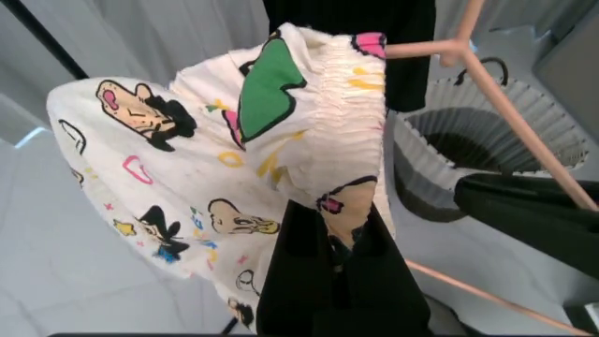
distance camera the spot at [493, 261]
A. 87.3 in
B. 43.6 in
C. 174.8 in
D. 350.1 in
B

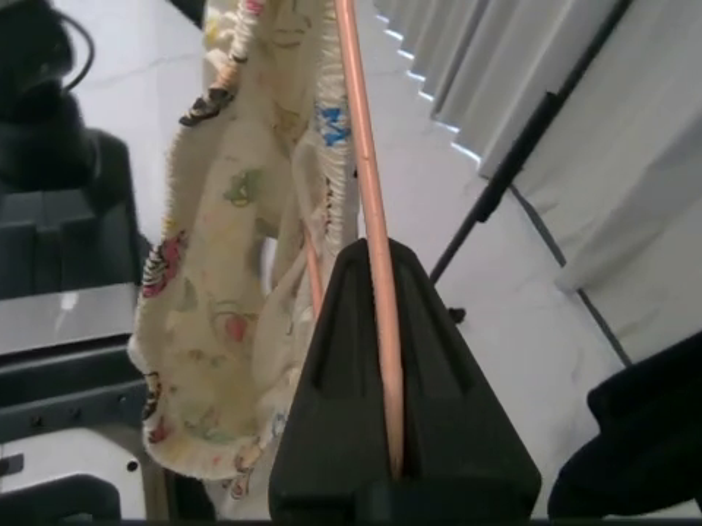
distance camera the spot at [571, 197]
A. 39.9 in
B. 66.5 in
B

